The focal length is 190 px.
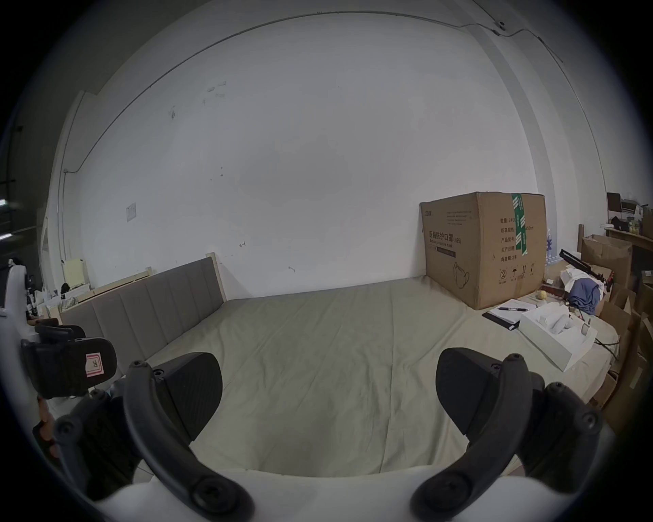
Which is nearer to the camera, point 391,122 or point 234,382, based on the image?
point 234,382

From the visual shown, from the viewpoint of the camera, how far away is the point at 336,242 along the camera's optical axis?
49.53 inches

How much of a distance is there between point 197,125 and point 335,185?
4.366ft

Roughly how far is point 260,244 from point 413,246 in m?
1.052

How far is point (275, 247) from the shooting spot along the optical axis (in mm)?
1289

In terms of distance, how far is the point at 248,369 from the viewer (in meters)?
0.555

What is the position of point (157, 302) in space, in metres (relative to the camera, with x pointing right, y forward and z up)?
(-0.851, 0.722, -0.210)

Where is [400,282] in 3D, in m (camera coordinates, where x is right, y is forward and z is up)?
(0.480, 1.185, -0.134)

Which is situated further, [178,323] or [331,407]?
[178,323]

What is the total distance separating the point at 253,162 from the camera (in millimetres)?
1184

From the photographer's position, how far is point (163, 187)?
4.098 ft

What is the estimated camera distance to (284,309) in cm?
105.6

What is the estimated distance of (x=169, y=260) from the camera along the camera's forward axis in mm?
1370

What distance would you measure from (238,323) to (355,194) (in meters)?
1.036

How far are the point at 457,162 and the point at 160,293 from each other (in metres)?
2.036

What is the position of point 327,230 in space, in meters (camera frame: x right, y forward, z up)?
(0.009, 1.248, 0.200)

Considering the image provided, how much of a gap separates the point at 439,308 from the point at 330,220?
829mm

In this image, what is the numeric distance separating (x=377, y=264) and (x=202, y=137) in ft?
5.599

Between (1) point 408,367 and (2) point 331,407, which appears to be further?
(1) point 408,367

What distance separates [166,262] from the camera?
1376mm

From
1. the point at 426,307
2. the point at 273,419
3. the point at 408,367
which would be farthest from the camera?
the point at 426,307

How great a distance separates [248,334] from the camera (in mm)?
794

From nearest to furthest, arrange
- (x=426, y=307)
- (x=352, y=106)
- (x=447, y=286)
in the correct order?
(x=426, y=307) → (x=447, y=286) → (x=352, y=106)
